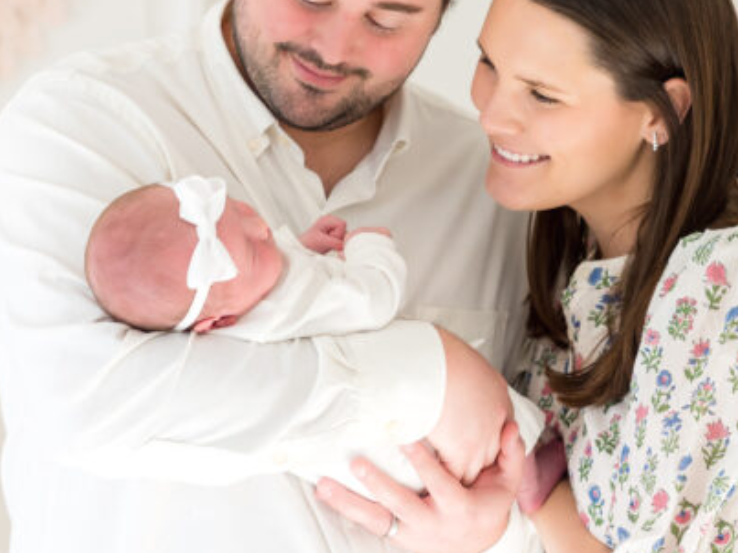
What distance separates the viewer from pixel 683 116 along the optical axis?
168cm

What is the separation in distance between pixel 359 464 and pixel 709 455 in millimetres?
297

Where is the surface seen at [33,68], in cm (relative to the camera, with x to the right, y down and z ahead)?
(-44, -27, 234)

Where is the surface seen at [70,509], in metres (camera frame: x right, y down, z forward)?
(-0.26, 0.20, 1.59)

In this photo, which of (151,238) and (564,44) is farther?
(564,44)

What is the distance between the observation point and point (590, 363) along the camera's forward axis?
1717 mm

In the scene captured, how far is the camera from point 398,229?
1.77 metres

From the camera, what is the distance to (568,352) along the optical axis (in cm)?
180

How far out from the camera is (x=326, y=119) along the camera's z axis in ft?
5.49

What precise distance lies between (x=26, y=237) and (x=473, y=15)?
1.39m

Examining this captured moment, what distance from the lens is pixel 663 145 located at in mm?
1699

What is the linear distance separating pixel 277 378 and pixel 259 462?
3.2 inches

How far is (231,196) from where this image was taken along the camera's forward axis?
1623 mm

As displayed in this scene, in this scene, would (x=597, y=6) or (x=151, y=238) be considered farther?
(x=597, y=6)

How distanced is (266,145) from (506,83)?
234 millimetres

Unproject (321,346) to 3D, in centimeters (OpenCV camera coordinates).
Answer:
(-4, 6, 147)

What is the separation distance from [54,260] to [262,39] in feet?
1.03

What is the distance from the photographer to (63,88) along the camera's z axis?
62.7 inches

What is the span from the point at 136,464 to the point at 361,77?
43cm

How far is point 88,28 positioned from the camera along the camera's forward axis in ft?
7.80
